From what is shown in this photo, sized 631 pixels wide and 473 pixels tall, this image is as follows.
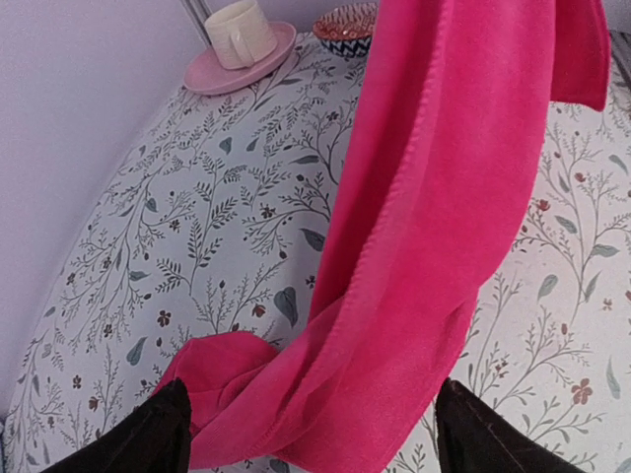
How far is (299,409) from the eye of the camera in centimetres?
18.8

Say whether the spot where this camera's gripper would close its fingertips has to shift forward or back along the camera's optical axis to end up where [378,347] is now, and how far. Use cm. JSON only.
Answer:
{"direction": "forward", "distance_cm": 12.0}

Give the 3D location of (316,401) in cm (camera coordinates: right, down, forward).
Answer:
(0.3, 10.8, 19.6)

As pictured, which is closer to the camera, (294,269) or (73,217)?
(294,269)

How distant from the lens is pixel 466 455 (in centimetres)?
7.5

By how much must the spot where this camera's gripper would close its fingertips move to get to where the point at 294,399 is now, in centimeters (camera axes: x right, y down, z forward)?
(-1.1, 4.8, 8.9)

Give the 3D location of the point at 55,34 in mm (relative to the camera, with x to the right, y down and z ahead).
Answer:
(-365, -279, 323)

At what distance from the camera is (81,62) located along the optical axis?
37.6 centimetres

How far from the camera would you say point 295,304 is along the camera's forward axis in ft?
0.856

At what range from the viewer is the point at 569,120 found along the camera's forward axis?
0.271 metres

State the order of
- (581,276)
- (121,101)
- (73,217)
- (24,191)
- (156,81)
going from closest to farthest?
(581,276) → (24,191) → (73,217) → (121,101) → (156,81)

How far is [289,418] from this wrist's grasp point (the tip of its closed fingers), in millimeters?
110

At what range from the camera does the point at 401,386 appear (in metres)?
0.203

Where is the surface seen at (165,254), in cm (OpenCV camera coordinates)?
(-15.5, 2.4, 33.0)

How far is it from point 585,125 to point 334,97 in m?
0.292

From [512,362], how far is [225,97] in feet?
1.558

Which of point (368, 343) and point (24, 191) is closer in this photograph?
point (368, 343)

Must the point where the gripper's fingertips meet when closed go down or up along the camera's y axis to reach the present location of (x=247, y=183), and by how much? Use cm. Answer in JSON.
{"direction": "up", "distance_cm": 10.2}

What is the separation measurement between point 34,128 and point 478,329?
55.1 cm

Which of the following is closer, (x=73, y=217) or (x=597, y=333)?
(x=597, y=333)

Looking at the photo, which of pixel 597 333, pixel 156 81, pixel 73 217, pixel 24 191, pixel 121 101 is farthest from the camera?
pixel 156 81

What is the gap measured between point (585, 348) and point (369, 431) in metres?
0.164

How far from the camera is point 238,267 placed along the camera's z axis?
29.5 centimetres

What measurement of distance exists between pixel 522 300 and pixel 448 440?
0.562 ft

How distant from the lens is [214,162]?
0.382m

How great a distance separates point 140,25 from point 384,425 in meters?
0.647

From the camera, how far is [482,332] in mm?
208
